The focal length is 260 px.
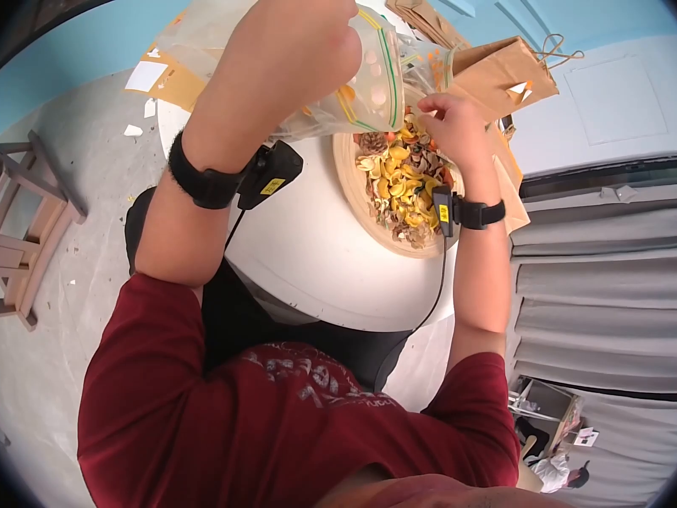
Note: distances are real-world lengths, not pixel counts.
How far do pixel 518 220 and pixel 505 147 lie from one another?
0.216 m

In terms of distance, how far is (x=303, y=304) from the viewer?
331mm

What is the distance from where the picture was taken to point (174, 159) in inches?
5.70

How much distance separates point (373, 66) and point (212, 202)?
0.677ft

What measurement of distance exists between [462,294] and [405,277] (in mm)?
102

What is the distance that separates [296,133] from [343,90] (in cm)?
8.5

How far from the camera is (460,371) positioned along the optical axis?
288 millimetres

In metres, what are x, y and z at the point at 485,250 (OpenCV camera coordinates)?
(0.186, -0.003, 0.293)

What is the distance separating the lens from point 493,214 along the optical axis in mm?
276

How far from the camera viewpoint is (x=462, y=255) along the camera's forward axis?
333 millimetres

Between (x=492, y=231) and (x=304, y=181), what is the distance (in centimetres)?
25.5

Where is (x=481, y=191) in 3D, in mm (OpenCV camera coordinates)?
(175, -76, 277)

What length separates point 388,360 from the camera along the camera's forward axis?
1.982ft

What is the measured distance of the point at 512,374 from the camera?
6.664ft

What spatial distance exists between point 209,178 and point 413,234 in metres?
0.300

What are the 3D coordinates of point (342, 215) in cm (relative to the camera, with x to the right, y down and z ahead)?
(0.5, -5.4, 36.4)

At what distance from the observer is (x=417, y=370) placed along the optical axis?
1.236 meters

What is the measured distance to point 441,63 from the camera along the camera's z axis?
0.344 m
